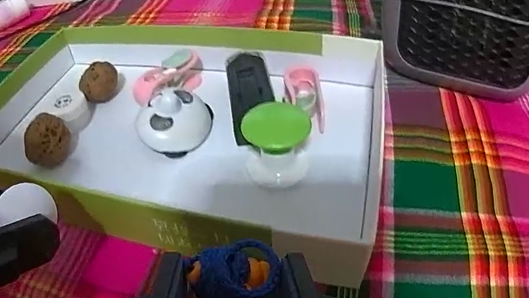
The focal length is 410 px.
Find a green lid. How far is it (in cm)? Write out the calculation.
Pixel: (277, 126)
Edge pixels: (241, 127), (311, 127)
Span in pixels = 311 - 241 = 70 px
Physical span ≈ 3.3 cm
Depth = focal length · physical span / span in pixels = 410 · 3.3 / 70 = 19.3 cm
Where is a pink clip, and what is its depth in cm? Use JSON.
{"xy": [302, 82], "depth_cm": 23.9}
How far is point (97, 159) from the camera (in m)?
0.229
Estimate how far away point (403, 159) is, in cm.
20.7
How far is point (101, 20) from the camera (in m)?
0.382
